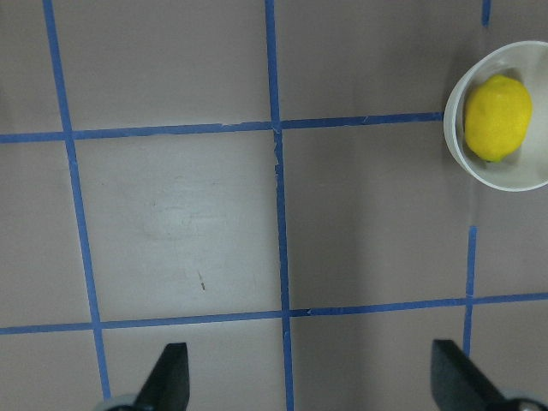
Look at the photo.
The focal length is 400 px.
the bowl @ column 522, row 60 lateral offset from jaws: right by 25.2 cm
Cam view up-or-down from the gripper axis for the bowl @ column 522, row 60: up
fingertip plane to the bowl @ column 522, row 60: 28.2 cm
